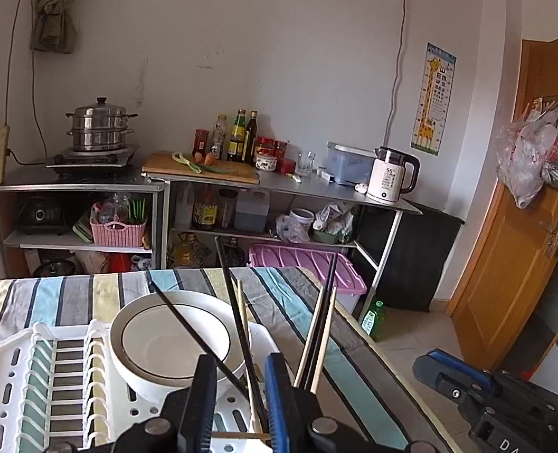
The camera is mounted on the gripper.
Is it the spot at x=271, y=170 or the spot at x=438, y=227 that's closer to the camera? spot at x=271, y=170
Okay, the spot at x=239, y=253 versus the spot at x=57, y=234: which one's closer to the camera? spot at x=57, y=234
How far does the camera sit from the spot at x=224, y=53, in meters? 1.41
Which one is less deep in the scene, the spot at x=202, y=4 or the spot at x=382, y=297? spot at x=202, y=4
Report the point-to-point distance between the spot at x=224, y=53 and the spot at x=382, y=297. Use meters. 1.63
